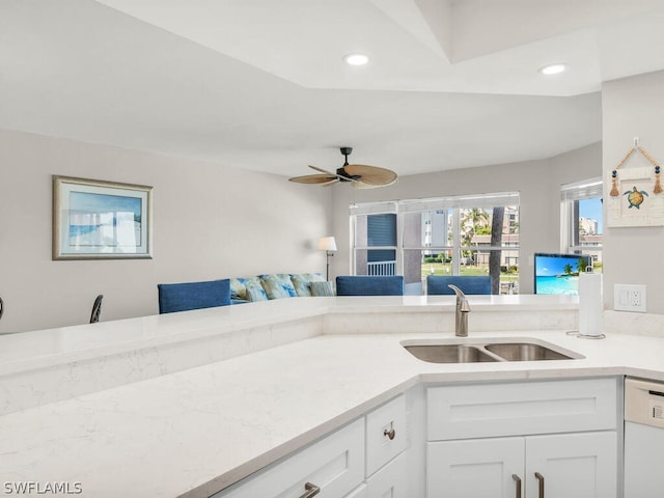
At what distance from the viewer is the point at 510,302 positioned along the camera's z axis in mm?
2137

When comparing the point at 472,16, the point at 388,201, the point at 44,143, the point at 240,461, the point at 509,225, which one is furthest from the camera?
the point at 388,201

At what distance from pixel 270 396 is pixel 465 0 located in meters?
1.69

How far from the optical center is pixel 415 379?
1.34 m

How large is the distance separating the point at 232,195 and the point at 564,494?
5.03m

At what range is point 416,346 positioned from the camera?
1896 mm

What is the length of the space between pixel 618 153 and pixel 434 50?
1018mm

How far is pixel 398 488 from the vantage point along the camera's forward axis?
4.18 feet

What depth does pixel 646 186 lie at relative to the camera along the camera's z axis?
195 centimetres

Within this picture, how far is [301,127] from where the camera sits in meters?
3.80

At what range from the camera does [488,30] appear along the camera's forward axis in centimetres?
173

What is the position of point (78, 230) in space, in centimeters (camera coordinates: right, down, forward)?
(-250, -18, 427)

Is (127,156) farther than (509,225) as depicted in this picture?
No

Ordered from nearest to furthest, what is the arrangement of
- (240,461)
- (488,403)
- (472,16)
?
(240,461) < (488,403) < (472,16)

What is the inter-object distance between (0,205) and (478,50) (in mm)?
4034

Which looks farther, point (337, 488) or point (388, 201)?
point (388, 201)

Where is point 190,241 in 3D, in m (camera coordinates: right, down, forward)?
(-1.71, -0.09, 5.23)

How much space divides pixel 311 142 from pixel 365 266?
316cm

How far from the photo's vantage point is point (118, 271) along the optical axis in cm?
458

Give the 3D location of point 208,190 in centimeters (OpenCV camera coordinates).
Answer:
(-156, -74, 544)

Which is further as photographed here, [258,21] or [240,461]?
[258,21]

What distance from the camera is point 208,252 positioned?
542cm

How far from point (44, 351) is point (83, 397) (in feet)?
0.52
